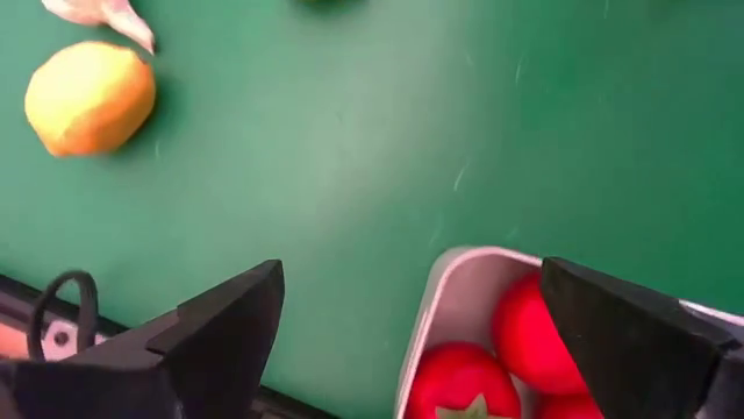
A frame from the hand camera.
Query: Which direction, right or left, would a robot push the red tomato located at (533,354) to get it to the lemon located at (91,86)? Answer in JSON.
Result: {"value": "left"}
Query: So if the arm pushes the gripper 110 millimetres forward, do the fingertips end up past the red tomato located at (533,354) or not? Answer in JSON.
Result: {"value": true}
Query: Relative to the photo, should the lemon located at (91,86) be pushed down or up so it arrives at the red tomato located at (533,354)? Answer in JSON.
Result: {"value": "down"}
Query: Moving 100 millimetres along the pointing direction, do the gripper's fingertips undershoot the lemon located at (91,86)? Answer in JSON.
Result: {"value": true}
